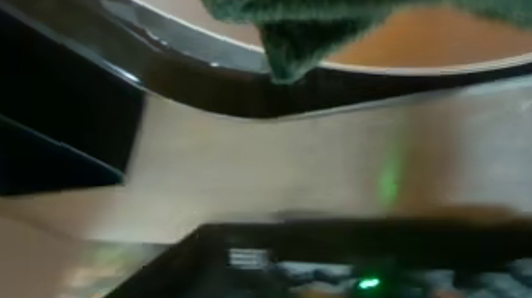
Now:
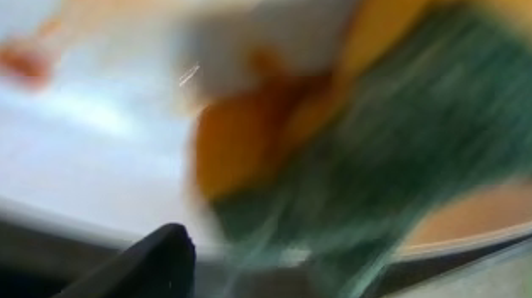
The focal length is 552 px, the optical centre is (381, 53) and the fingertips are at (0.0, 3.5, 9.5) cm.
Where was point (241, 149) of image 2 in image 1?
out of view
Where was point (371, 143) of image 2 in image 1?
out of view
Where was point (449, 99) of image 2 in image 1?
out of view
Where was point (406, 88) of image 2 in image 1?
out of view
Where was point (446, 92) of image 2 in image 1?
out of view
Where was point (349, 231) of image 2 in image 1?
[327, 7]
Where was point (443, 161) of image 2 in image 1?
out of view
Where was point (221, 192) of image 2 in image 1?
out of view
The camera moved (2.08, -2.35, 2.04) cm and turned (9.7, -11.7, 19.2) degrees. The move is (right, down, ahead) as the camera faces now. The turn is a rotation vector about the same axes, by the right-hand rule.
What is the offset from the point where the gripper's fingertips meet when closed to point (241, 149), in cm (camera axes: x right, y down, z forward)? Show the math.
Same point in image 1: out of view, so can't triangulate
Estimated depth ≈ 11.9 cm
Right of the camera = (x − centre x) × depth ÷ focal length = (241 − 381) × 11.9 ÷ 552 = -3.0 cm
Down from the camera = (y − centre y) × depth ÷ focal length = (149 − 53) × 11.9 ÷ 552 = 2.1 cm
Offset = (right, down, depth) − fingertips = (-3.0, 2.1, 11.9) − (0.0, 3.5, 9.5) = (-3.0, -1.4, 2.4) cm
Would the fingertips close on that exact spot? no
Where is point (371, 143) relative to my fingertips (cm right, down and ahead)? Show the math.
Same point in image 1: out of view, so can't triangulate
Estimated depth ≈ 9.1 cm
Right of the camera = (x − centre x) × depth ÷ focal length = (371 − 381) × 9.1 ÷ 552 = -0.2 cm
Down from the camera = (y − centre y) × depth ÷ focal length = (143 − 53) × 9.1 ÷ 552 = 1.5 cm
Offset = (right, down, depth) − fingertips = (-0.2, 1.5, 9.1) − (0.0, 3.5, 9.5) = (-0.2, -2.0, -0.4) cm
Would the fingertips close on that exact spot? no
